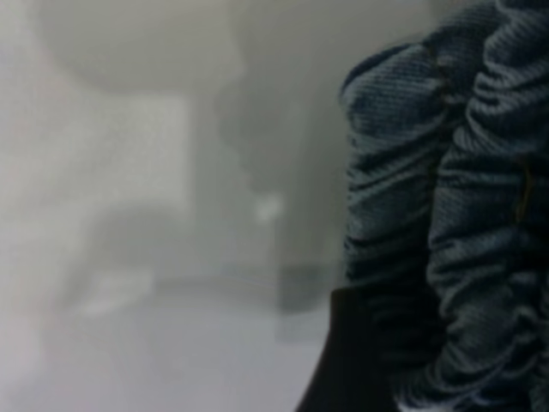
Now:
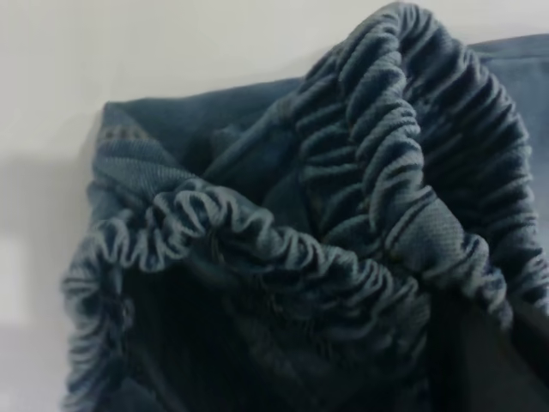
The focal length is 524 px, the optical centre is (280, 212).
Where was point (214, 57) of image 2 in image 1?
out of view
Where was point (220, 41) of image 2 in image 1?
out of view
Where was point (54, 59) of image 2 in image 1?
out of view
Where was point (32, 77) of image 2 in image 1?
out of view
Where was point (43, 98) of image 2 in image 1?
out of view
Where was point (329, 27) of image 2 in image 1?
out of view
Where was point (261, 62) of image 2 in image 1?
out of view
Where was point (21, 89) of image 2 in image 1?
out of view
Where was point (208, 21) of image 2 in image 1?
out of view
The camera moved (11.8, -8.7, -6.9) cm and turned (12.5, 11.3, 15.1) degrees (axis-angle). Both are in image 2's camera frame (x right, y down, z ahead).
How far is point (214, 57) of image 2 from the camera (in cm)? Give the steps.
In image 1: out of view, so can't triangulate
Estimated depth ≈ 26.8 cm
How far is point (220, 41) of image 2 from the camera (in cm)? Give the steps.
In image 1: out of view, so can't triangulate
Estimated depth ≈ 26.9 cm
